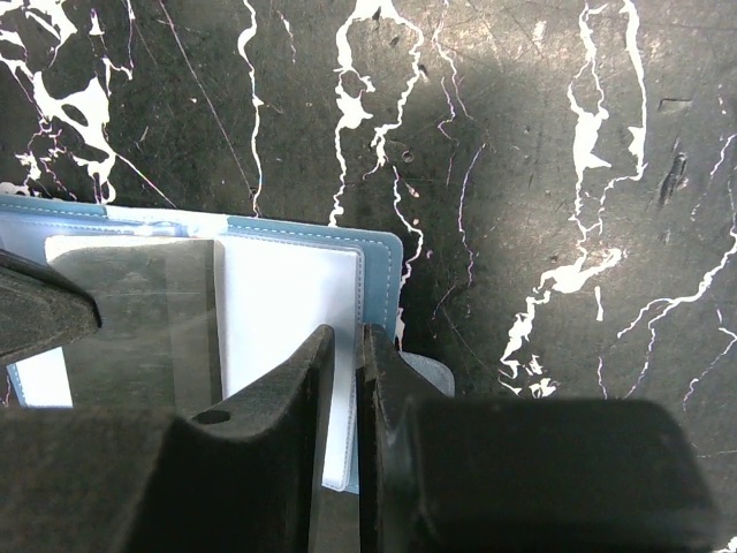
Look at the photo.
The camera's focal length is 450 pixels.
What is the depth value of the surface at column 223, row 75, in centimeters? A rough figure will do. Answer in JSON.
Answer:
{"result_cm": 13}
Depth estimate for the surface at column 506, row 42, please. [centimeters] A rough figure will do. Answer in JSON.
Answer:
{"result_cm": 12}
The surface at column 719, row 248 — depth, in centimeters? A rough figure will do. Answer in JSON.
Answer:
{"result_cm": 12}
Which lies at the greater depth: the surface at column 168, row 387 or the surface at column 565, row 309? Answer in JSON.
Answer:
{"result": "surface at column 168, row 387"}
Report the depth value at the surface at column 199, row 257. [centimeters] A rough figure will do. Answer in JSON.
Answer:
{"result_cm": 15}
